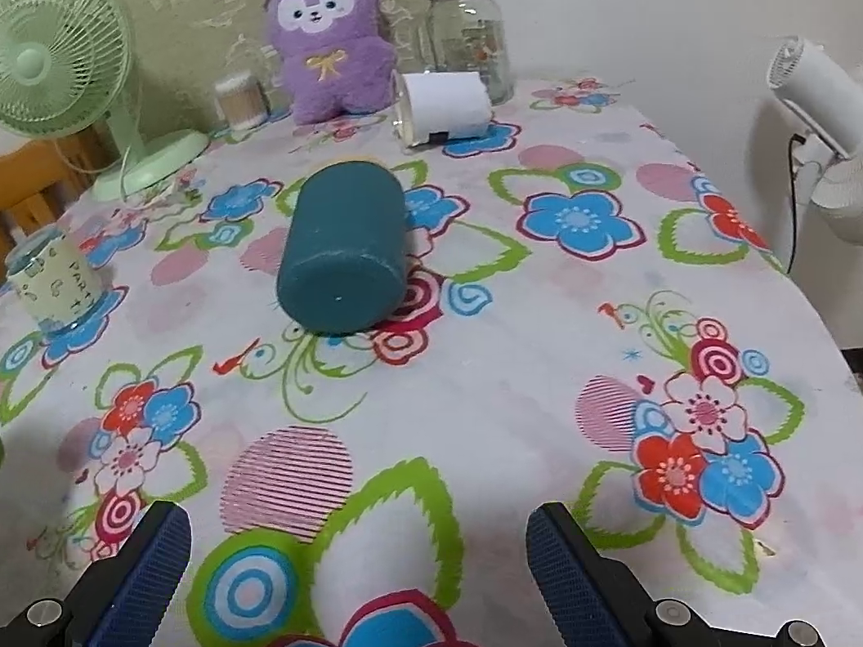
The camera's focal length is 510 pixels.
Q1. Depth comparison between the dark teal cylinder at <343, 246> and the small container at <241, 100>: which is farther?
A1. The small container lies farther out.

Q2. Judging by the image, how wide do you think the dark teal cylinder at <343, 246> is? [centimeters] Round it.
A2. 6 cm, roughly.

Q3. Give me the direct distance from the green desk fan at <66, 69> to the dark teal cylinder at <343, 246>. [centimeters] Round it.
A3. Roughly 44 cm in a straight line.

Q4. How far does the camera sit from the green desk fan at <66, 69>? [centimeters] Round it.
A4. About 40 cm.

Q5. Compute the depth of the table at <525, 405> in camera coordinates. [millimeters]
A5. The camera is 202 mm from the table at <525, 405>.

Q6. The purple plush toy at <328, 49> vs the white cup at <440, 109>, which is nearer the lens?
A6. The white cup is nearer.

